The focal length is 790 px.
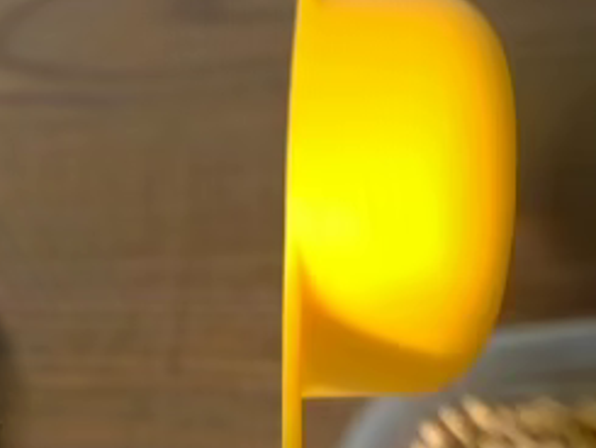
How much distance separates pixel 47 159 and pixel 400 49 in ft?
0.843

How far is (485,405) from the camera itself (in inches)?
6.67

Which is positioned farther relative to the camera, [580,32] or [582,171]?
[580,32]

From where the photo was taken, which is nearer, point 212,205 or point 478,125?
point 478,125

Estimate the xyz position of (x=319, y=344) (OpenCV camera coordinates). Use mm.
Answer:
(3, 16, 103)

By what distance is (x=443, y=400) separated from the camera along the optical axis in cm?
17.0

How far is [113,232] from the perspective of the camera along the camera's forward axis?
30.5cm

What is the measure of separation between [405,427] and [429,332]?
69 mm

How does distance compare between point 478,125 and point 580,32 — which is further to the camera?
point 580,32

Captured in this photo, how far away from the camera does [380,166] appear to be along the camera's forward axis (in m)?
0.099

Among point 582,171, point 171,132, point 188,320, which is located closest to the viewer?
point 582,171

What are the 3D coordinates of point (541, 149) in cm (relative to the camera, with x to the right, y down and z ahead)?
(7.9, -2.4, 26.1)

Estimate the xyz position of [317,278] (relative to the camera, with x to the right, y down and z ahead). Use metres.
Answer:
(0.002, 0.007, 0.099)

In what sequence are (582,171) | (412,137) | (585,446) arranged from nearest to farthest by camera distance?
(412,137) → (585,446) → (582,171)

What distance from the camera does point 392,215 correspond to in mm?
99

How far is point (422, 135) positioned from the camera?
0.331 feet

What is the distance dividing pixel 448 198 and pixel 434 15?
0.029 m

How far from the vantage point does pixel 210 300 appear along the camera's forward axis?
27.7 cm

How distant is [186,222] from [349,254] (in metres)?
0.202

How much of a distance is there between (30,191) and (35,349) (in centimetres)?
7.3

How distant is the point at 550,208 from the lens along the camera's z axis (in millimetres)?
251

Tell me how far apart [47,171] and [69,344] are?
0.268 feet

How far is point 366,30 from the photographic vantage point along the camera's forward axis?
0.108 m
